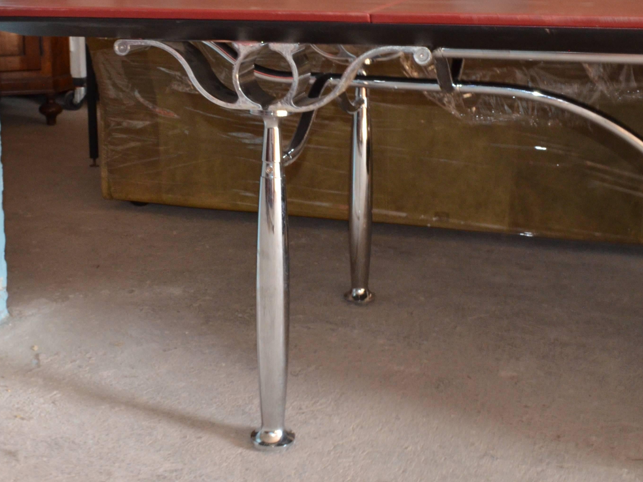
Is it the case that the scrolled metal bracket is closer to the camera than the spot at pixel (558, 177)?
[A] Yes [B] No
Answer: [A]
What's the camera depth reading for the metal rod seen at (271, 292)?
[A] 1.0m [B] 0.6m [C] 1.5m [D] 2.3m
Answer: [D]
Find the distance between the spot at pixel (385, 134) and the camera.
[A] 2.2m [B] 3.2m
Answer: [B]
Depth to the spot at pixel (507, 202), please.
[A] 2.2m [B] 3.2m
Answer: [B]
